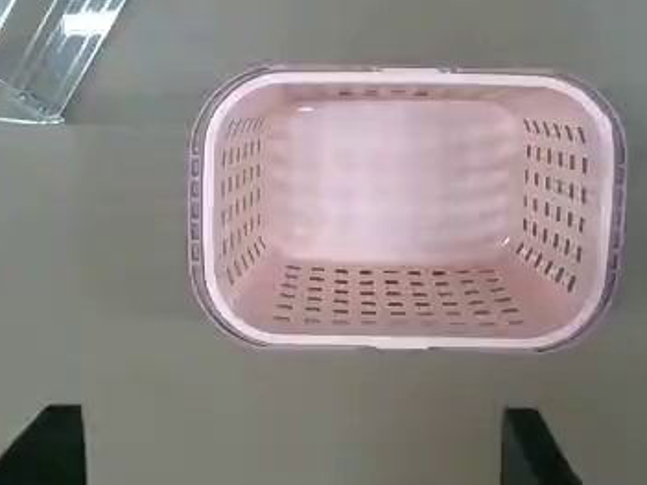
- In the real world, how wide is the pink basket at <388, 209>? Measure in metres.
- To fit around the pink basket at <388, 209>, the fingers should spread 0.197 metres.
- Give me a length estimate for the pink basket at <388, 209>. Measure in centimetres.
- Based on the photo, the length of the pink basket at <388, 209> is estimated at 29.9 centimetres.
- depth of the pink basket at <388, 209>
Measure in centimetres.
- From the lens, the pink basket at <388, 209> is about 66.6 centimetres away.
